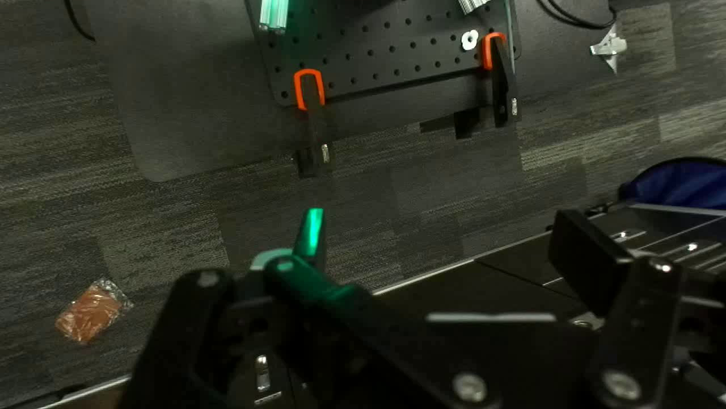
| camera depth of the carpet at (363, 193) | 137.0 cm |
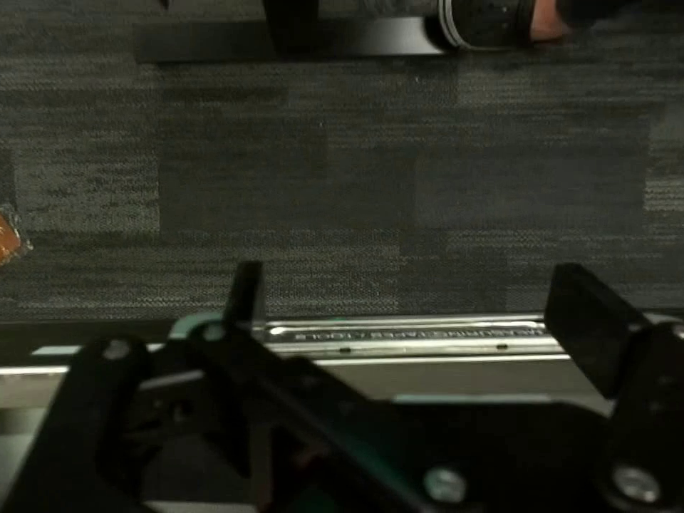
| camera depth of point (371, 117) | 117.5 cm |
